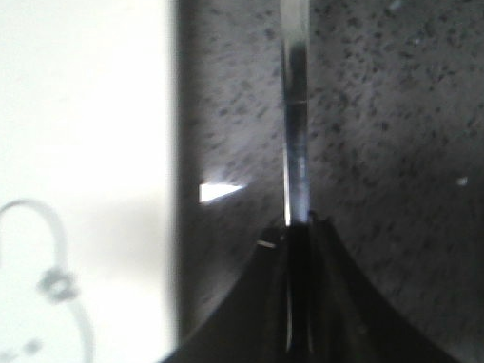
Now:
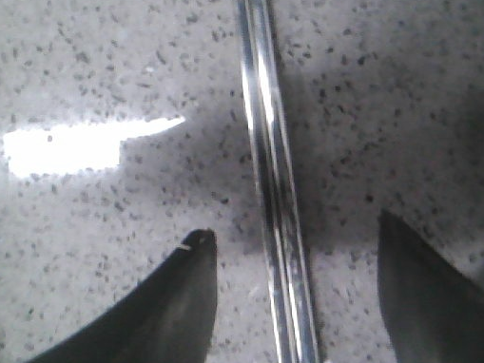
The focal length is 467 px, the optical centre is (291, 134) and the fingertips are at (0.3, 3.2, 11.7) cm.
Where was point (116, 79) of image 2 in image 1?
[381, 46]
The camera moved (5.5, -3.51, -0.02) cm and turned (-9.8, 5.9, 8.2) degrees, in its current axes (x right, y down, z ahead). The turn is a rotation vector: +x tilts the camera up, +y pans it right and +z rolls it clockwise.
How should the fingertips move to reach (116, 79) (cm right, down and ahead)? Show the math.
Match in image 1: (381, 46)
Lens distortion: small
Without the rotation = (381, 46) rotated by (9.8, -5.9, -8.2) degrees = (315, -48)
Shift in x = 315 - 116 = 199 px
Pixels from centre = 315 - 291 = 24 px
Depth = (focal length × move right - pixels from centre × move ahead) / shift = (467 × 5.5 - 24 × (-0.02)) / 199 = (2568.5 - (-0.48)) / 199 = 2568.98 / 199 = 12.9 cm
Right of the camera = (x - centre x) × depth / focal length = (116 - 291) × 12.9 / 467 = -4.8 cm
Down from the camera = (y - centre y) × depth / focal length = (79 - 134) × 12.9 / 467 = -1.5 cm
From the fingertips = (right, down, depth) - fingertips = (-4.8, -1.5, 12.9) - (0.3, 3.2, 11.7) = (-5.1, -4.7, 1.2) cm
Between the fingers? no
